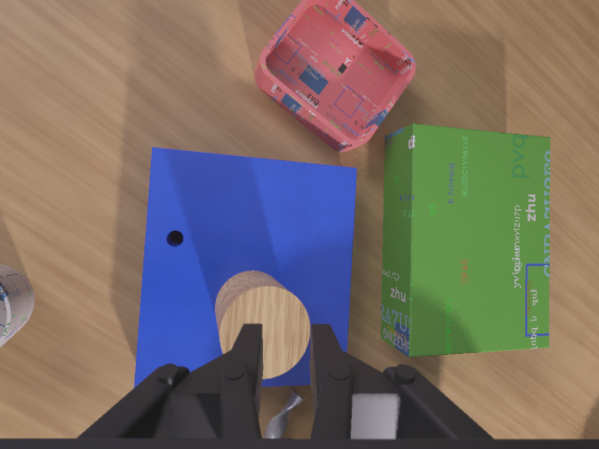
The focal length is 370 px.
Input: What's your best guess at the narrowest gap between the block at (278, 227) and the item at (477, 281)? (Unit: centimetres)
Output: 2.9 cm
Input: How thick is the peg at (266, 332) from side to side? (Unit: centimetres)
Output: 3.9 cm
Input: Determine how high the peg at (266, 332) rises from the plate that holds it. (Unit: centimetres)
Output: 4.7 cm
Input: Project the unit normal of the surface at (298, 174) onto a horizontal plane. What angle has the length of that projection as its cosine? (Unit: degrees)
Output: 90 degrees
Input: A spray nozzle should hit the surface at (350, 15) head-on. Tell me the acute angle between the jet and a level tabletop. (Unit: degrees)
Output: 0 degrees
